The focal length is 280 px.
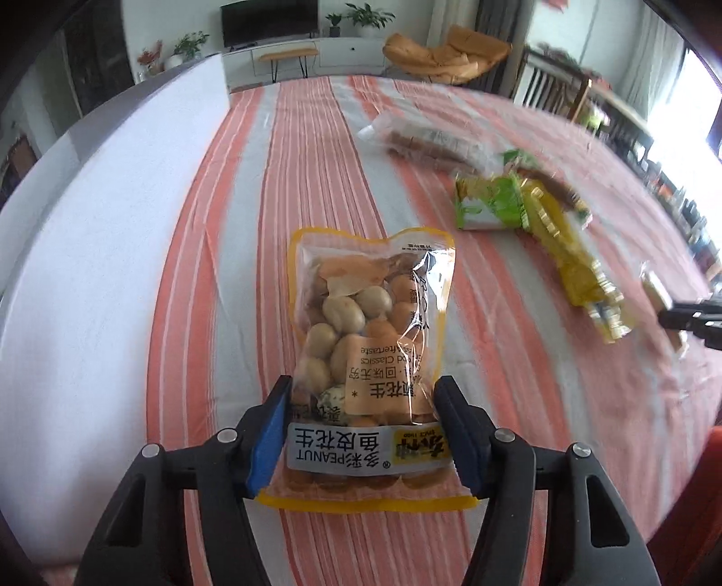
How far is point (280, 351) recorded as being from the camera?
140 mm

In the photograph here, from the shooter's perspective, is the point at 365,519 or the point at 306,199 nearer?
the point at 365,519

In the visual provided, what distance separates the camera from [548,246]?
17.6 centimetres

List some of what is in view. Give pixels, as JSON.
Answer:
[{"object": "orange lounge chair", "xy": [444, 53]}, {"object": "plain white board", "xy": [91, 226]}, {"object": "low white cabinet", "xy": [342, 53]}, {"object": "dark television", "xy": [269, 20]}]

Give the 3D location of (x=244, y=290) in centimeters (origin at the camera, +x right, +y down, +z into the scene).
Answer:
(-7.2, -1.2, 15.7)

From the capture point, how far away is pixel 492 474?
0.203 feet

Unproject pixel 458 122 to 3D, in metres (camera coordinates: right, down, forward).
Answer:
(0.127, -0.254, 0.299)

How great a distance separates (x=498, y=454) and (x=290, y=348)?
4.32 inches

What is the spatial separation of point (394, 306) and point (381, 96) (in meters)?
0.378

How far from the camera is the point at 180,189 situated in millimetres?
185

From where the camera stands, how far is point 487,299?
0.536ft

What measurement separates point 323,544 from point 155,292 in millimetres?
179

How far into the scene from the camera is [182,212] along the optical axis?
188 mm

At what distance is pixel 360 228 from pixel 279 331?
0.089 metres

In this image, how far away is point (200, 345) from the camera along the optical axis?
13.8cm

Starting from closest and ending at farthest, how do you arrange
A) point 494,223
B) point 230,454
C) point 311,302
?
point 230,454, point 311,302, point 494,223

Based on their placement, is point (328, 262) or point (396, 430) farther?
point (328, 262)

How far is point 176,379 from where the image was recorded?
12.7 centimetres
